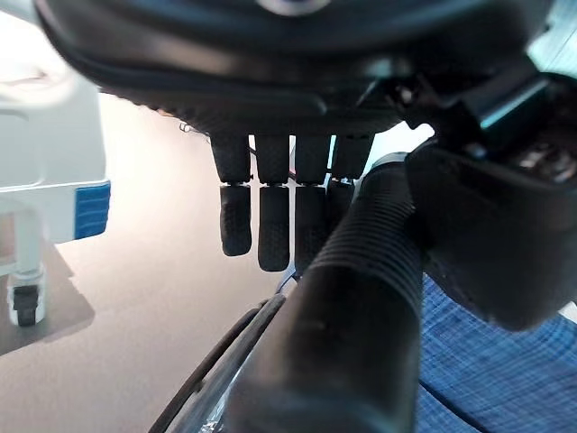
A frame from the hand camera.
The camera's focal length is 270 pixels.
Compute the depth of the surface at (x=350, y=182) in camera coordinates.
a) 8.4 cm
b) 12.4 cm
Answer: b
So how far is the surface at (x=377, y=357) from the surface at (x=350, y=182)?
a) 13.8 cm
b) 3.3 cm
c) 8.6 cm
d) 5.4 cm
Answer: c
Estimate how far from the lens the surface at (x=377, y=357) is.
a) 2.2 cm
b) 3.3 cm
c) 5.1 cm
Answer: c
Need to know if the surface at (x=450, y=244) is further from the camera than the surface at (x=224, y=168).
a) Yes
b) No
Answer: b
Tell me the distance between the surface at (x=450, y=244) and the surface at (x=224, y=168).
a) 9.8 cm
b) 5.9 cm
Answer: a
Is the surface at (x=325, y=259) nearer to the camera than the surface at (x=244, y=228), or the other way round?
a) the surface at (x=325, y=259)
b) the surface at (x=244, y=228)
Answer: a
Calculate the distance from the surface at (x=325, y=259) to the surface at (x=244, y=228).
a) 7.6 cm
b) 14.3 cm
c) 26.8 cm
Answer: a
